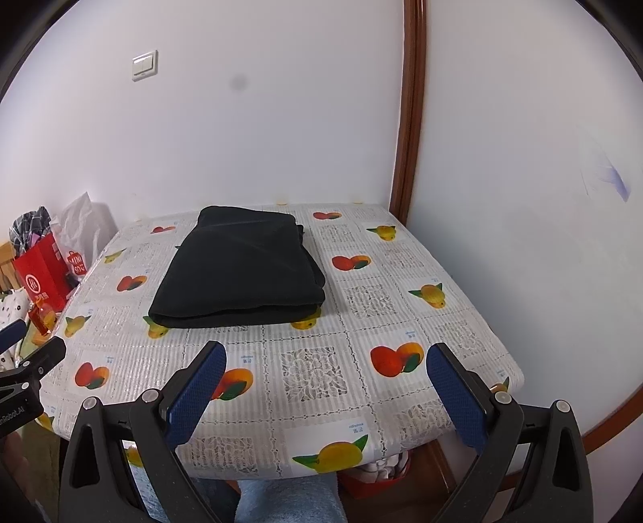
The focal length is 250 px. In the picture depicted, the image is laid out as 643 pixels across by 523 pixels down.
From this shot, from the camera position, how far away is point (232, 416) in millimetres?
235

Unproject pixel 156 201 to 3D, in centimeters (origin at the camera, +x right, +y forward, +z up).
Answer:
(-54.7, 65.9, 22.8)

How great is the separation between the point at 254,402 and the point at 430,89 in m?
0.820

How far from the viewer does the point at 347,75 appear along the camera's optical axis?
1.777 feet

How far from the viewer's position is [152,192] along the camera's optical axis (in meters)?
0.639

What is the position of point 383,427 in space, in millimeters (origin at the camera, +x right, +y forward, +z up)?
(70, 237, -178)

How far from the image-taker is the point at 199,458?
183 mm

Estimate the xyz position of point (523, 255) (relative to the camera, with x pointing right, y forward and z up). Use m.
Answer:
(0.391, 0.365, 0.030)

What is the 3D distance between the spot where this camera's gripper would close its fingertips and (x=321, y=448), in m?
0.177

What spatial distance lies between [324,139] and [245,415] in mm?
707

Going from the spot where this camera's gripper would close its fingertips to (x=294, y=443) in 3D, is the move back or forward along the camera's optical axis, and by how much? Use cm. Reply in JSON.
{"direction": "forward", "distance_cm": 9.0}

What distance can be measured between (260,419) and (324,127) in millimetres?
717

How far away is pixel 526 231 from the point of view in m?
0.351

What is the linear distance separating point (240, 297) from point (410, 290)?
0.975 ft

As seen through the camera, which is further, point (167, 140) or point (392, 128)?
point (392, 128)

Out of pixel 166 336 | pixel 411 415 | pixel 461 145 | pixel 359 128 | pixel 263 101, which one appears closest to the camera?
pixel 411 415

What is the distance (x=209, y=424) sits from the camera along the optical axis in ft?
0.721

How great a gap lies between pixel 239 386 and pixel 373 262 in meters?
0.355

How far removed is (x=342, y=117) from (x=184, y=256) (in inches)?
22.60

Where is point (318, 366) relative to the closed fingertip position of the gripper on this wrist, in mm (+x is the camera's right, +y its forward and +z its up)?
(-6, 176, -87)

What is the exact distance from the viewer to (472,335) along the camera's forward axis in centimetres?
34.5

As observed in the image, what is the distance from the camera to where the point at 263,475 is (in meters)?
0.184

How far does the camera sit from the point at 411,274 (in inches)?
18.93

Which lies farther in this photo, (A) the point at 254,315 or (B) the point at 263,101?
(B) the point at 263,101

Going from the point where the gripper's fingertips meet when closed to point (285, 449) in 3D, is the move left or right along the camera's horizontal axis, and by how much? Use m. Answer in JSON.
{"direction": "left", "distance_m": 0.041}

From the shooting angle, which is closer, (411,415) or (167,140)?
(411,415)

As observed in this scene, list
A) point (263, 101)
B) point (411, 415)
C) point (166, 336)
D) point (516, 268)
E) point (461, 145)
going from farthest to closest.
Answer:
1. point (263, 101)
2. point (461, 145)
3. point (516, 268)
4. point (166, 336)
5. point (411, 415)
